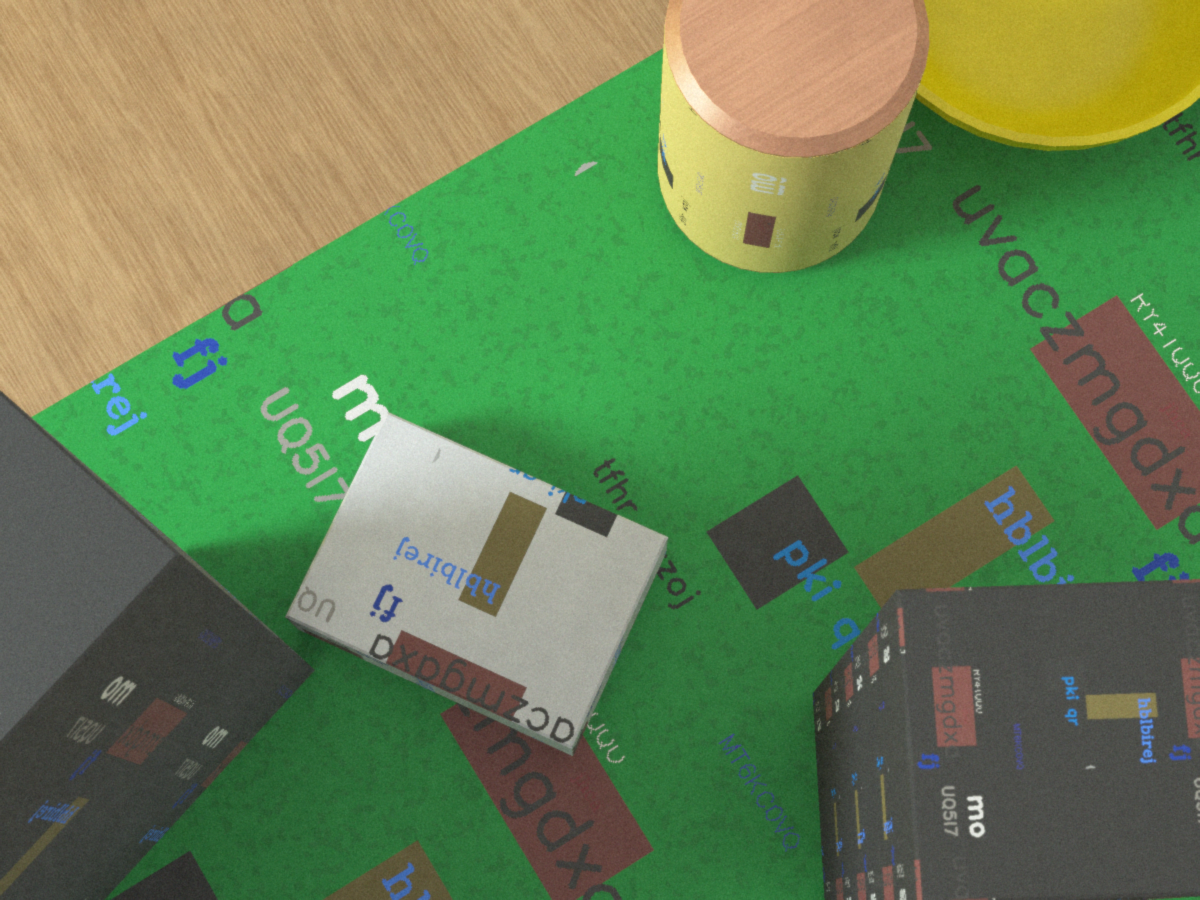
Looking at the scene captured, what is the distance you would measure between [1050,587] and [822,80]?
7.22 inches

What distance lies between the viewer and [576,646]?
0.61 meters

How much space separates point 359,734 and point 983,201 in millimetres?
266

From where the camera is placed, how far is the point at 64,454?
1.465ft

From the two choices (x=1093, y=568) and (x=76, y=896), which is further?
(x=1093, y=568)

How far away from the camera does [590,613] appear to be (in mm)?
613

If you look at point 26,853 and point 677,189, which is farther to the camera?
point 677,189

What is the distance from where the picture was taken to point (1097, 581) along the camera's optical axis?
64.1 cm

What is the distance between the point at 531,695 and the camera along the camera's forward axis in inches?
23.91

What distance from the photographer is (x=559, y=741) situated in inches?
23.80

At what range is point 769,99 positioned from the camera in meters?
0.56

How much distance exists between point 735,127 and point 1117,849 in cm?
23.0

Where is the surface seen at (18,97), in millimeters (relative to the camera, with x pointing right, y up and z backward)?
(-421, 255, -1477)

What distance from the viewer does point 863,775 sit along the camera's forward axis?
0.51m

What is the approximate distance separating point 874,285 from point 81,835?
30.1cm

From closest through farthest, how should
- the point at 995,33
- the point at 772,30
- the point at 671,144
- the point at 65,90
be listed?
the point at 772,30
the point at 671,144
the point at 995,33
the point at 65,90

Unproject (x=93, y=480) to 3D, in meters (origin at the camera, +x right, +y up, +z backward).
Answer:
(-0.110, -0.007, -0.445)
